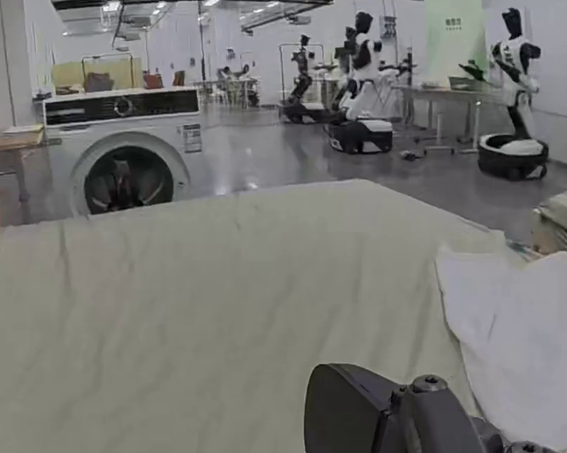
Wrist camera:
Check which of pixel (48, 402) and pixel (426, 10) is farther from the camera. pixel (426, 10)
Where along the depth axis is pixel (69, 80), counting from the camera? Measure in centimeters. 626.7
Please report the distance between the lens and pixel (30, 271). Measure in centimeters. 59.6
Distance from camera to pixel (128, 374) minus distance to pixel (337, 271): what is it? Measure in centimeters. -25.9
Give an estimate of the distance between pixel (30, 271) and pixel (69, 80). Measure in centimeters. 720.4
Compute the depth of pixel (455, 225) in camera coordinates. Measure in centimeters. 87.1
